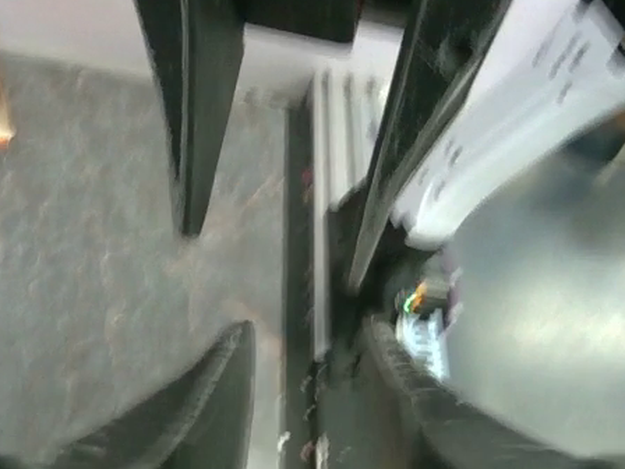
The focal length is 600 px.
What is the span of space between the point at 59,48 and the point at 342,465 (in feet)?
1.785

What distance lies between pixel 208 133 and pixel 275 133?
527 millimetres

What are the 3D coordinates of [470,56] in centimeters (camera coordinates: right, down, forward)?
(3.7, -4.2, 14.3)

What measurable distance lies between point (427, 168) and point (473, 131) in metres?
0.048

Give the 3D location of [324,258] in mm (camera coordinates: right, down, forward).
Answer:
(12, 26, 623)

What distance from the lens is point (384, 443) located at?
9.8 centimetres

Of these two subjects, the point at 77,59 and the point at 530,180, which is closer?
the point at 77,59

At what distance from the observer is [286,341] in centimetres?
56.7

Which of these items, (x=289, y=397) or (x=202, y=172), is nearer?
(x=202, y=172)

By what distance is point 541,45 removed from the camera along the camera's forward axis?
15.95 inches

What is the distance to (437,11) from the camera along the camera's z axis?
13.9cm

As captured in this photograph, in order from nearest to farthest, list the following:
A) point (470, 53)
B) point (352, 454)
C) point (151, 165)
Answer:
point (470, 53)
point (352, 454)
point (151, 165)

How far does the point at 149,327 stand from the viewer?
1.761 feet

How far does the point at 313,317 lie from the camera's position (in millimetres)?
588

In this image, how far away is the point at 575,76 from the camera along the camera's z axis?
386mm

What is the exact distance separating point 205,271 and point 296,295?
0.092 m

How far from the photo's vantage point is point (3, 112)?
23.37 inches

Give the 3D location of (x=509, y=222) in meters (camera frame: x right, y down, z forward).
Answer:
(0.236, -0.014, 0.722)

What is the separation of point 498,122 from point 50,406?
40.9cm

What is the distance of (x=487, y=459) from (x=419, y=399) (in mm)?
25

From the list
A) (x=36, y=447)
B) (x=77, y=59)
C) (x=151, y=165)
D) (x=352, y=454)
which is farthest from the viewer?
(x=77, y=59)

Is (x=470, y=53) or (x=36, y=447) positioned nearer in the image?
(x=470, y=53)

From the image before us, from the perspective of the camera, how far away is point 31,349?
1.639 feet
